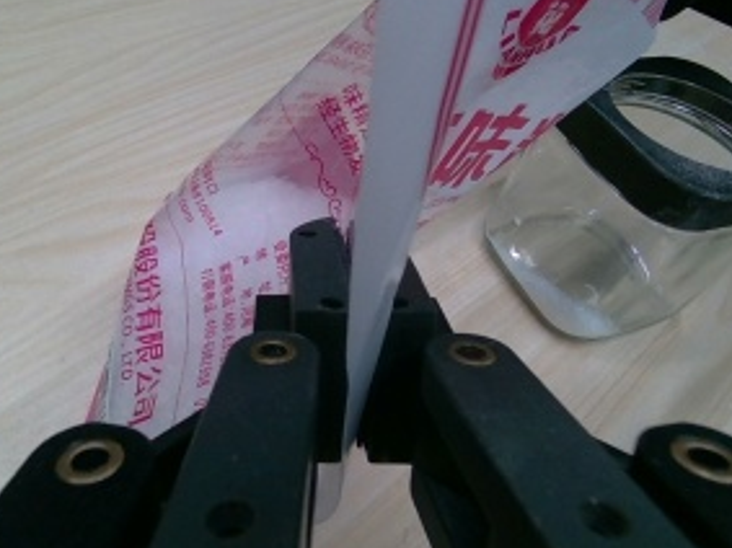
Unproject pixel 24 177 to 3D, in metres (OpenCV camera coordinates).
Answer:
(-0.146, -0.041, 0.224)

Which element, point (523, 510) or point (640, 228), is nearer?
point (523, 510)

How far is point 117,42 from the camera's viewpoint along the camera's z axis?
30.2 centimetres

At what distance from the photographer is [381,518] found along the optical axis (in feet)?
0.563

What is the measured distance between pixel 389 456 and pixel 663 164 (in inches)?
5.38

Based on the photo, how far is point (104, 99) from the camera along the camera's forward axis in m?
0.268

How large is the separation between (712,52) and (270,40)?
344 mm

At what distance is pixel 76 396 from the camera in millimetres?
170

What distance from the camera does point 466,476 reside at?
0.210ft

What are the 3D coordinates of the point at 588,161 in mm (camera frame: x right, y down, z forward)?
(74, -38, 198)

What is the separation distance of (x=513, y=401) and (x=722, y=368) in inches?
8.60

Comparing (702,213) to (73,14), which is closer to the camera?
(702,213)

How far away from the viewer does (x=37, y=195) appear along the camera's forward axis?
0.717 ft

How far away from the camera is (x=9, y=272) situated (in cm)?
19.3

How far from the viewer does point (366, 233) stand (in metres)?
0.069

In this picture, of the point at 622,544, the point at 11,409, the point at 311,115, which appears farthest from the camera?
the point at 11,409

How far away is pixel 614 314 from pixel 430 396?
17.8 centimetres
